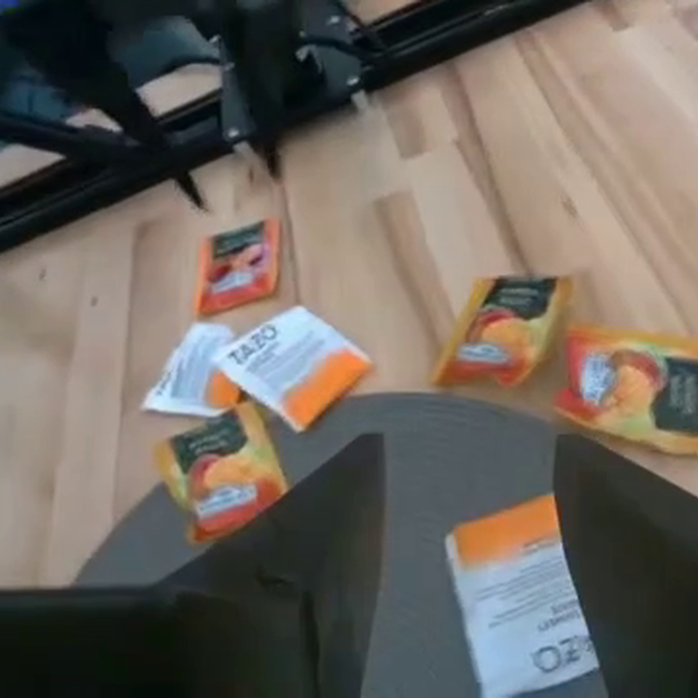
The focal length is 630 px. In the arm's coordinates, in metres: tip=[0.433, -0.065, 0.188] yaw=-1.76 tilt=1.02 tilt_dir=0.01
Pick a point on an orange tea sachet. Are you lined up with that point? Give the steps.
Orange tea sachet: at (507, 322)
Going straight down, the gripper lands at: (585, 660)
Error right in the image ≈ -0.016 m
Error up in the image ≈ 0.169 m
Image right, in the arm's axes = (cos(yaw), sin(yaw)) = (cos(-1.76), sin(-1.76)) = (-0.188, -0.982)
Image up, in the arm's axes = (-sin(yaw), cos(yaw)) = (0.982, -0.188)
Move = error right × image right + error up × image up = -0.016 × (-0.188, -0.982) + 0.169 × (0.982, -0.188) = (0.169, -0.016) m
New position = tip + move = (0.433, -0.065) + (0.169, -0.016) = (0.602, -0.081) m
Distance to move = √(0.169² + (-0.016)²) = 0.170 m
Lined up (within 0.02 m)? 0.170 ≥ 0.02, so no
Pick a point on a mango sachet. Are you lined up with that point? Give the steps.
Mango sachet: at (640, 390)
Going straight down, the gripper lands at: (585, 660)
Error right in the image ≈ 0.046 m
Error up in the image ≈ 0.117 m
Image right, in the arm's axes = (cos(yaw), sin(yaw)) = (cos(-1.76), sin(-1.76)) = (-0.188, -0.982)
Image up, in the arm's axes = (-sin(yaw), cos(yaw)) = (0.982, -0.188)
Move = error right × image right + error up × image up = 0.046 × (-0.188, -0.982) + 0.117 × (0.982, -0.188) = (0.106, -0.067) m
New position = tip + move = (0.433, -0.065) + (0.106, -0.067) = (0.539, -0.132) m
Distance to move = √(0.106² + (-0.067)²) = 0.125 m
Lined up (within 0.02 m)? 0.125 ≥ 0.02, so no
